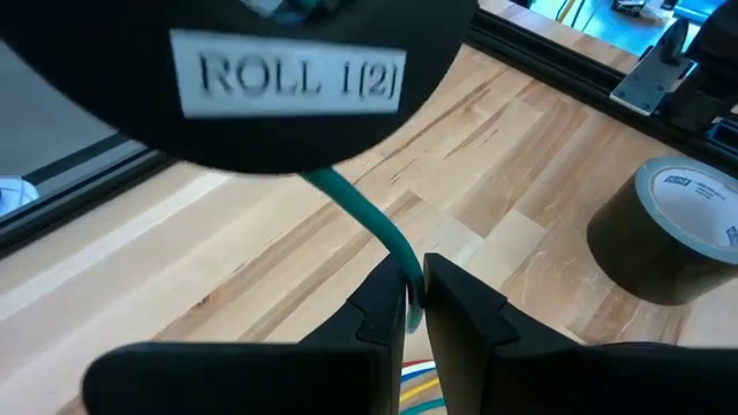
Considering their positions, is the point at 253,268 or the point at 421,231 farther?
the point at 421,231

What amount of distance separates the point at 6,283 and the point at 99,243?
65mm

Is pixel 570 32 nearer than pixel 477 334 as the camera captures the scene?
No

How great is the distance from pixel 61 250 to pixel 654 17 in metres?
3.450

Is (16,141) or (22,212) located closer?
(22,212)

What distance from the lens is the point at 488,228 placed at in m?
0.352

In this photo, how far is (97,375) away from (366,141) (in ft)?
0.150

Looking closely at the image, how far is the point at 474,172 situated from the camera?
396 millimetres

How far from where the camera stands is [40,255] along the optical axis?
0.301m

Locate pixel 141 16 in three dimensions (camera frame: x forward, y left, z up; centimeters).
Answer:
(4.2, 2.6, 2.2)

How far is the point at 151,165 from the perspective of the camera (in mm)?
357

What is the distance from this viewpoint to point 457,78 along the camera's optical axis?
497mm

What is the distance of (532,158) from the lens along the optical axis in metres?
0.415

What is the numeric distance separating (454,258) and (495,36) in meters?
0.381

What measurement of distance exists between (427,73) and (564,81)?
0.515m

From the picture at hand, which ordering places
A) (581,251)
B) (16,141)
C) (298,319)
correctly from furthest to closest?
(16,141)
(581,251)
(298,319)

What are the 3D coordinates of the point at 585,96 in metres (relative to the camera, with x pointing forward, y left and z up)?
(0.482, -0.277, 0.150)

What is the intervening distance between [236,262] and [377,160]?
0.569ft

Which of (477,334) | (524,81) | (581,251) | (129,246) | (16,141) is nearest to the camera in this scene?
(477,334)

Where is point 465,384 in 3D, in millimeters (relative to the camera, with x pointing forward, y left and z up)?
(69, -17, -32)

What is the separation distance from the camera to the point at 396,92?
6.1cm

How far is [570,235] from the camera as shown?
354mm

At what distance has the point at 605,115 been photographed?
47.3cm
